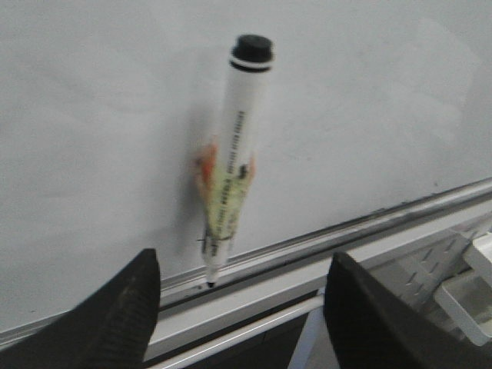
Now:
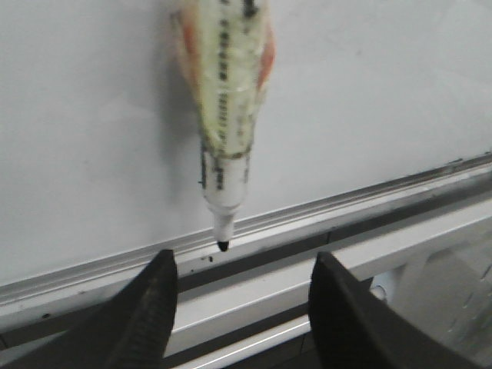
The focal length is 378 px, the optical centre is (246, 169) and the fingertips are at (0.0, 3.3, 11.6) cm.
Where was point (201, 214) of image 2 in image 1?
[198, 259]
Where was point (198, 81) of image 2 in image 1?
[209, 201]
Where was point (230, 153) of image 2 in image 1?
[222, 237]
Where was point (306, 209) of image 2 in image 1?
[268, 250]
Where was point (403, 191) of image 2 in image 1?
[339, 233]
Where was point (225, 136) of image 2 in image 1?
[221, 229]
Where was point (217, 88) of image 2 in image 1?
[220, 207]
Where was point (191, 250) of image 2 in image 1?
[186, 282]
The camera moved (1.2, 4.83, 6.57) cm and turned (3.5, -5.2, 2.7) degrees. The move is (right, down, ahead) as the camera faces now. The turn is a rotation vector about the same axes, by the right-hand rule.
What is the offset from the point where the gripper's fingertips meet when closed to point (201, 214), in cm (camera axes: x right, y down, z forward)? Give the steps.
Same point in image 1: (198, 259)
Lens distortion: small
With the camera's turn undone = (198, 259) rotated by (-3.5, 5.2, -2.7) degrees = (237, 284)
Shift in y = 284 - 214 = 70 px
Pixels from centre = 284 - 169 = 115 px
Depth = (focal length * move down - pixels from centre * move ahead) / shift = (378 * 4.83 - 115 * 6.57) / 70 = (1825.74 - 755.55) / 70 = 1070.19 / 70 = 15.3 cm
Right of the camera = (x - centre x) * depth / focal length = (201 - 246) * 15.3 / 378 = -1.8 cm
Down from the camera = (y - centre y) * depth / focal length = (214 - 169) * 15.3 / 378 = 1.8 cm
From the fingertips = (right, down, depth) - fingertips = (-1.8, 1.8, 15.3) - (0.0, 3.3, 11.6) = (-1.8, -1.5, 3.7) cm
Between the fingers? no
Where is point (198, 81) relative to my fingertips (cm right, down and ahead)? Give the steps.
Same point in image 1: (209, 201)
Lens distortion: small
With the camera's turn undone = (209, 201) rotated by (-3.5, 5.2, -2.7) degrees = (245, 225)
Shift in y = 225 - 81 = 144 px
Pixels from centre = 225 - 169 = 56 px
Depth = (focal length * move down - pixels from centre * move ahead) / shift = (378 * 4.83 - 56 * 6.57) / 144 = (1825.74 - 367.92) / 144 = 1457.82 / 144 = 10.1 cm
Right of the camera = (x - centre x) * depth / focal length = (198 - 246) * 10.1 / 378 = -1.3 cm
Down from the camera = (y - centre y) * depth / focal length = (81 - 169) * 10.1 / 378 = -2.4 cm
From the fingertips = (right, down, depth) - fingertips = (-1.3, -2.4, 10.1) - (0.0, 3.3, 11.6) = (-1.3, -5.7, -1.5) cm
Between the fingers? no
